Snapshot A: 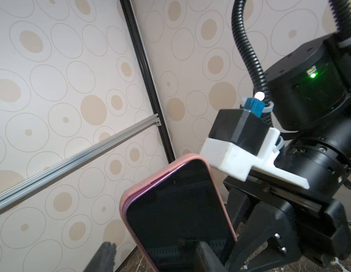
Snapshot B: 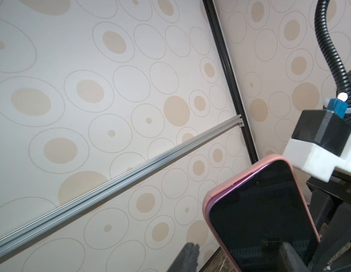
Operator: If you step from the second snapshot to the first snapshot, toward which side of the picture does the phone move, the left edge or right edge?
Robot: left edge
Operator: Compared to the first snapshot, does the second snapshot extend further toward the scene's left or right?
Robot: left
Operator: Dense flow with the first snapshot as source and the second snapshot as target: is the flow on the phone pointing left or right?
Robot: right
